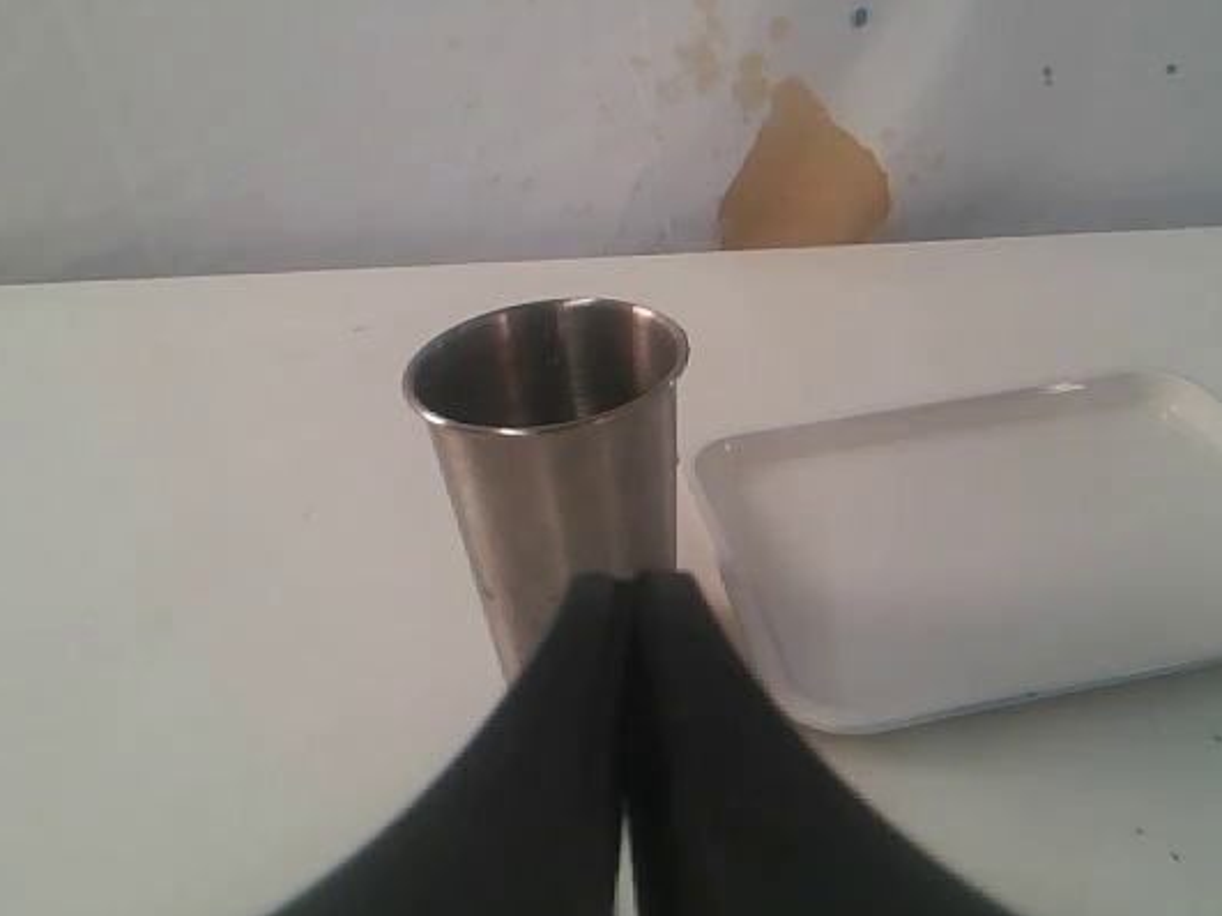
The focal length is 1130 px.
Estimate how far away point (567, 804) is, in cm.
7.4
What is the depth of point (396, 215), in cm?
73.7
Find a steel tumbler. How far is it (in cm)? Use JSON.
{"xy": [544, 454], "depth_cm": 30.3}
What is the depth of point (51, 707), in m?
0.386
